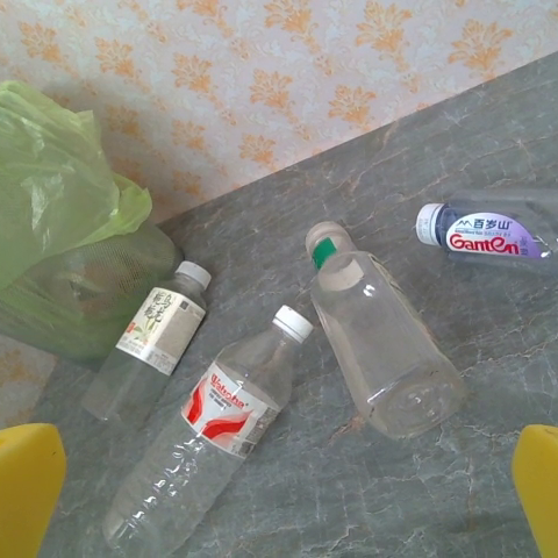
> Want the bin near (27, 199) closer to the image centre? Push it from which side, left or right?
Left.
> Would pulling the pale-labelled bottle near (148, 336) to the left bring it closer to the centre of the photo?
No.
